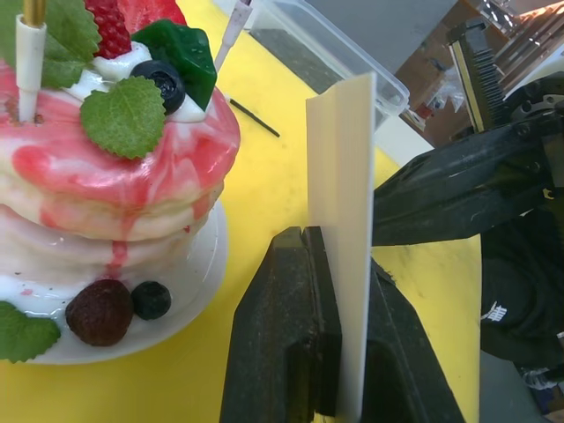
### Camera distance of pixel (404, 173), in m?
0.120 m

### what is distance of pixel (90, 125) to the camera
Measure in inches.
2.9 in

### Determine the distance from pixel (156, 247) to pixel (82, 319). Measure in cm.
2.7 cm

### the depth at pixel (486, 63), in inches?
5.5 in

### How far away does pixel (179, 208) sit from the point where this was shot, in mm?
98 mm

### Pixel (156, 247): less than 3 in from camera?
no

